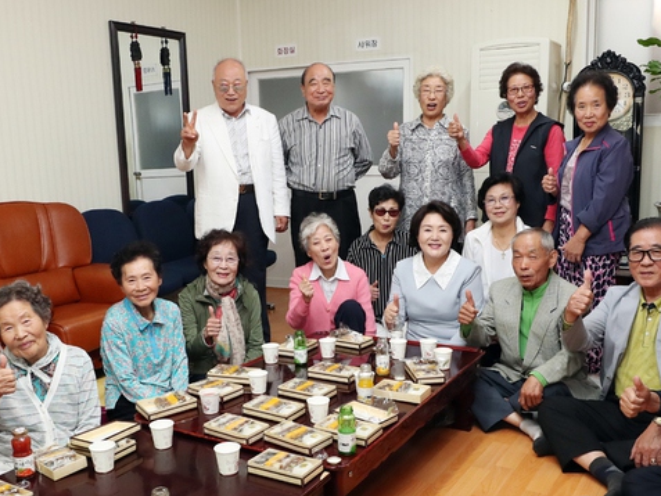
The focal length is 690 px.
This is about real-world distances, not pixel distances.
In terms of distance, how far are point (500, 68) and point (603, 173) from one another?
197 cm

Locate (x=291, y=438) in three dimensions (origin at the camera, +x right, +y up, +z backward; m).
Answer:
(-0.12, -0.59, -2.11)

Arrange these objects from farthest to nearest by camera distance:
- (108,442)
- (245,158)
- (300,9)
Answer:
(300,9), (245,158), (108,442)

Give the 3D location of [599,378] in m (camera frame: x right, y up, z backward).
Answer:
(1.18, -0.58, -3.06)

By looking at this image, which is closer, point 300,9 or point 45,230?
point 45,230

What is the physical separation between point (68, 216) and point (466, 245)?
8.45 ft

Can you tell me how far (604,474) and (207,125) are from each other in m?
2.76

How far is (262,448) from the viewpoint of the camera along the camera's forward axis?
213cm

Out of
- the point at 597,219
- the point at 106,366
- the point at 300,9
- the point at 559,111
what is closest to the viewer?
the point at 106,366

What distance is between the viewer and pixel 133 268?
8.58ft

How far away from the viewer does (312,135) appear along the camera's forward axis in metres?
4.09

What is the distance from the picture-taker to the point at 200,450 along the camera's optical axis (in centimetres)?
211

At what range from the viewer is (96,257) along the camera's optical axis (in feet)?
15.0

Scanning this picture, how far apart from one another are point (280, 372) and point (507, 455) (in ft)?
3.40

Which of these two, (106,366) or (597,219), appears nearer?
(106,366)

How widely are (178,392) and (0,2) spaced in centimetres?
313

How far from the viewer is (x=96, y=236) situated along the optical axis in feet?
15.3

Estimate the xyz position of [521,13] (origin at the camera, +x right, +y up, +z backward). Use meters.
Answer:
(1.40, 1.72, -5.26)

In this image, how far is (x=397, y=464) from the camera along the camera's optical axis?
286cm

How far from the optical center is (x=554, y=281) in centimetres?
309

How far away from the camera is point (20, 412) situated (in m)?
2.21

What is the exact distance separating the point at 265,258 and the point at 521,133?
5.52 ft

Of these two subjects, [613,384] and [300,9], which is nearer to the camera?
[613,384]
